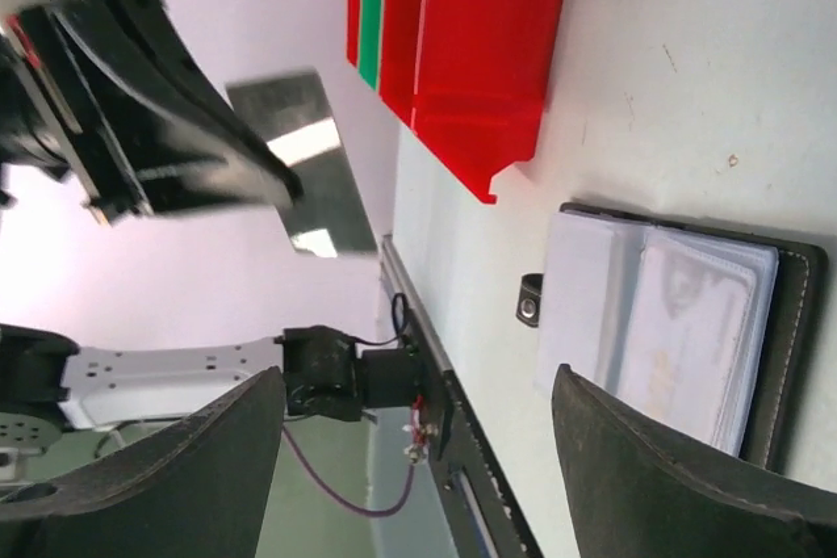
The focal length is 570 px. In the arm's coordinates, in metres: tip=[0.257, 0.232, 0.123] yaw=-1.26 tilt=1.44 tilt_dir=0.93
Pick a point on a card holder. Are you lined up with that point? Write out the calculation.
Card holder: at (802, 259)
Where the gripper would land if lowered straight down: (746, 374)
Error right in the picture ≈ 0.017 m
Error up in the picture ≈ 0.034 m
Picture right, in the arm's axes = (cos(yaw), sin(yaw)) = (cos(-1.26), sin(-1.26)) = (0.306, -0.952)
Picture up, in the arm's axes = (-sin(yaw), cos(yaw)) = (0.952, 0.306)
Move = error right × picture right + error up × picture up = 0.017 × (0.306, -0.952) + 0.034 × (0.952, 0.306) = (0.038, -0.006) m
New position = tip + move = (0.257, 0.232) + (0.038, -0.006) = (0.295, 0.226) m
Distance to move = √(0.038² + (-0.006)²) = 0.038 m
Lined up (within 0.02 m)? 0.038 ≥ 0.02, so no
